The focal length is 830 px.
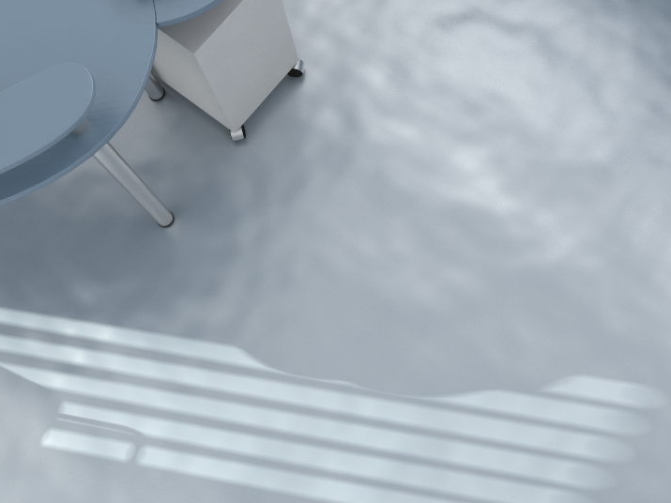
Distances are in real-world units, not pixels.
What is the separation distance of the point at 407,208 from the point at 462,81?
515mm

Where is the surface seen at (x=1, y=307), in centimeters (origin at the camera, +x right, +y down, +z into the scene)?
(-113, 19, 286)

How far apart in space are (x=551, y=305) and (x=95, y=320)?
151 cm

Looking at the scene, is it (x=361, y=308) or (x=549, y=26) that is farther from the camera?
(x=549, y=26)

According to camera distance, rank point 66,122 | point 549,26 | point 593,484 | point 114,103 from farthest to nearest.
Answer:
point 549,26, point 593,484, point 114,103, point 66,122

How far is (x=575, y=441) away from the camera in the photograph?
2.54 m

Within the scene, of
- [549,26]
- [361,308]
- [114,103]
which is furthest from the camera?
[549,26]

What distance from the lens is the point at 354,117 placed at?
9.61 feet

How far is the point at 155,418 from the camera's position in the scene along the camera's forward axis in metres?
2.70

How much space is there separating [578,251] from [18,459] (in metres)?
1.93

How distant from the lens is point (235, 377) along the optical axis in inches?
107

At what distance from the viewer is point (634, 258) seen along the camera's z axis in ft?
8.80

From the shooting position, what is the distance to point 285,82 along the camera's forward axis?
2995 mm

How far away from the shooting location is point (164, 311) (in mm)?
2797

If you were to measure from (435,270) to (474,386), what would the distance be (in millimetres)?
396

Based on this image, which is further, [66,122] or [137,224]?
[137,224]

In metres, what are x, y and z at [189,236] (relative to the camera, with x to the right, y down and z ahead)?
(-0.50, -0.05, 2.86)

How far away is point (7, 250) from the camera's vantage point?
2.92 m

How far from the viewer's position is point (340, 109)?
294cm

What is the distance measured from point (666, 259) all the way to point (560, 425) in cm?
65

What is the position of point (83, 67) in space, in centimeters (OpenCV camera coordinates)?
(-62, -45, 205)

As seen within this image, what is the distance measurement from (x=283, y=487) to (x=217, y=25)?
140 cm

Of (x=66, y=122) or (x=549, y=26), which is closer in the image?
(x=66, y=122)
